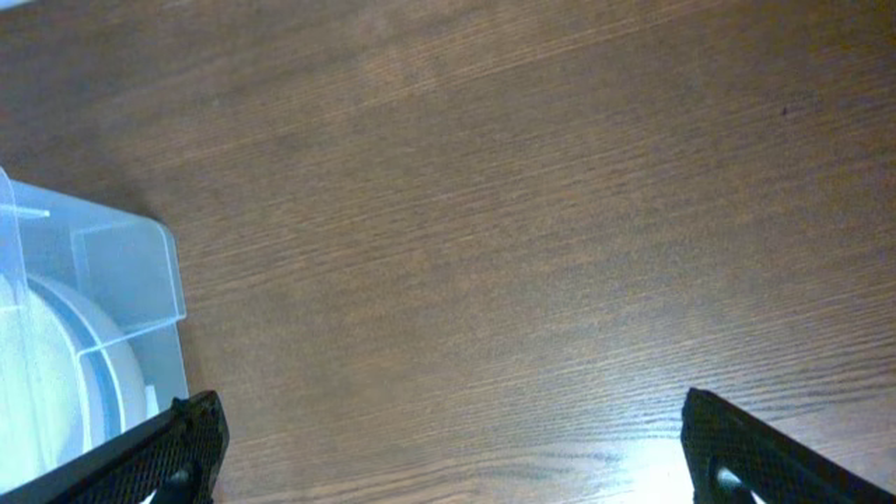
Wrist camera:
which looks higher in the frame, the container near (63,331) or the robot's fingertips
the container near (63,331)
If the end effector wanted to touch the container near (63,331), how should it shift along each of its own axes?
215 mm left, 76 mm down and 138 mm forward
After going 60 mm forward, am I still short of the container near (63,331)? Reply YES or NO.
YES
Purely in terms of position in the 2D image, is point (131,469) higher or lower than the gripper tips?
lower
